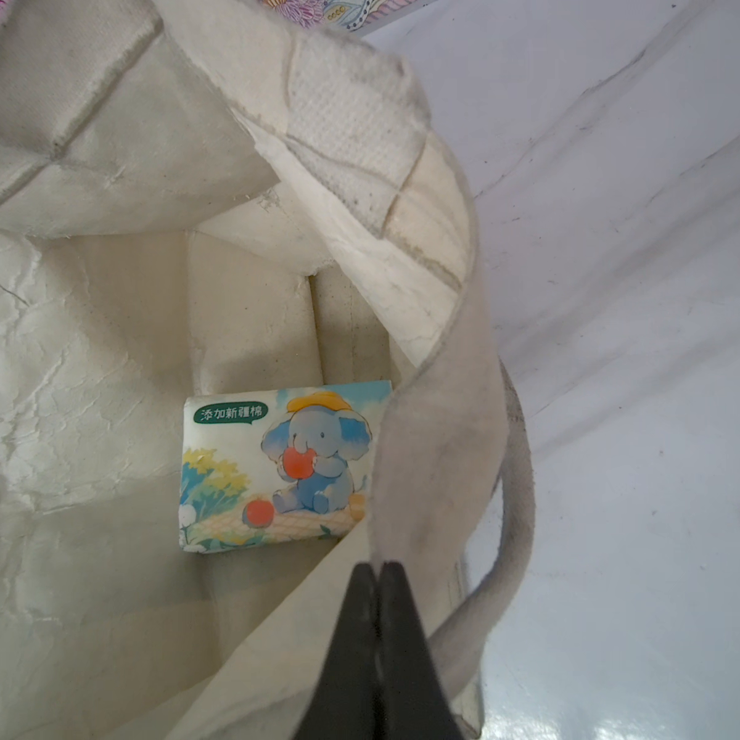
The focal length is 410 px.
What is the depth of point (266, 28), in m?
0.109
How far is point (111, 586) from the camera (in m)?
0.250
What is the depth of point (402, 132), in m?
0.111
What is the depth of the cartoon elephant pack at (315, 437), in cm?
24.0
